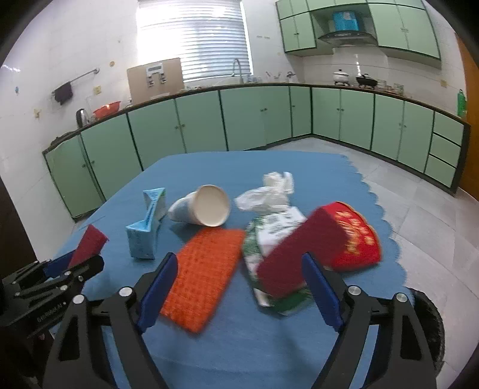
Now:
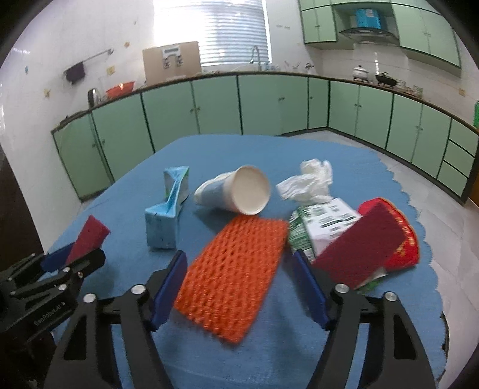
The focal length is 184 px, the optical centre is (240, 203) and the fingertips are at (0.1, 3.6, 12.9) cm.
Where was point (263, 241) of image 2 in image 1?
[221, 249]
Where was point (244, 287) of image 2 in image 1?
[203, 286]
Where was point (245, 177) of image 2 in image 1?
[206, 194]
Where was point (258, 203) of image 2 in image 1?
[219, 216]
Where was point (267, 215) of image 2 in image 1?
[229, 226]
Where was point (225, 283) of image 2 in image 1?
[188, 284]
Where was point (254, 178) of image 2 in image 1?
[214, 195]
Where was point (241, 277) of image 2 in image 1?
[201, 279]
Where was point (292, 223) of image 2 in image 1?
[247, 232]
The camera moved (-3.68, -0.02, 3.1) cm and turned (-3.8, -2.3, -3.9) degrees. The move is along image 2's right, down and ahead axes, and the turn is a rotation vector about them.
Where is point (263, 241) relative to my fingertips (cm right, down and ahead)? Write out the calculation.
Same point in image 1: (221, 249)
Lens distortion: small
With the camera's turn undone = (221, 249) rotated by (3.8, 2.3, 3.9) degrees = (226, 235)
Disparity in x = 226 − 263 = -37 px
Pixels from centre = 226 − 240 = -14 px
Depth = (focal length × move right − pixels from centre × move ahead) / disparity = (184 × (-3.68) − (-14) × 3.1) / (-37) = (-677.12 − (-43.4)) / (-37) = -633.72 / (-37) = 17.1 cm
Right of the camera = (x − centre x) × depth / focal length = (263 − 240) × 17.1 / 184 = 2.1 cm
Down from the camera = (y − centre y) × depth / focal length = (241 − 203) × 17.1 / 184 = 3.5 cm
From the fingertips = (right, down, depth) − fingertips = (2.1, 3.5, 17.1) − (0.1, 3.6, 12.9) = (2.0, -0.1, 4.2) cm
Would the fingertips close on that exact spot? no
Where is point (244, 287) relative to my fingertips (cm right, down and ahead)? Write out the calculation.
Same point in image 1: (203, 286)
Lens distortion: too large to triangulate
Estimated depth ≈ 13.5 cm
Right of the camera ≈ 0.3 cm
Down from the camera ≈ 6.7 cm
From the fingertips = (right, down, depth) − fingertips = (0.3, 6.7, 13.5) − (0.1, 3.6, 12.9) = (0.2, 3.1, 0.6) cm
Would the fingertips close on that exact spot? no
